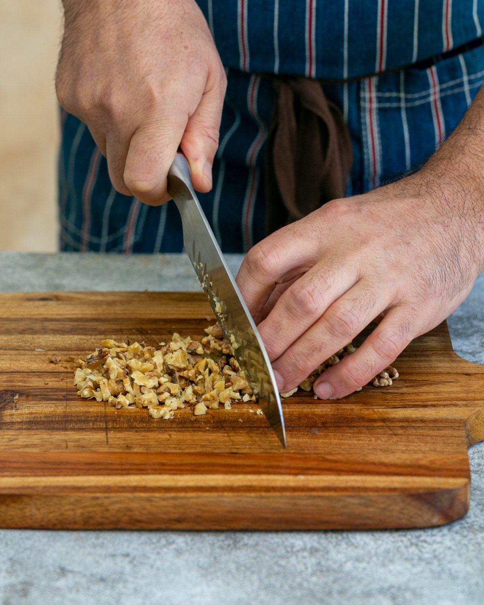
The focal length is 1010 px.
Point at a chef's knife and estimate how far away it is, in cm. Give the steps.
Pixel: (224, 296)
Opposite edges: (173, 163), (284, 446)
Span in the image = sqrt((284 - 173)^2 + (446 - 163)^2) = 304 px
Physical span ≈ 16.5 cm
Distance = focal length * physical span / span in the image = 1010 * 16.5 / 304 = 54.8 cm
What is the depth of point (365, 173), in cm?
73.4
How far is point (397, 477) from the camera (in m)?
0.484
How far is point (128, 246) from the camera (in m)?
0.817
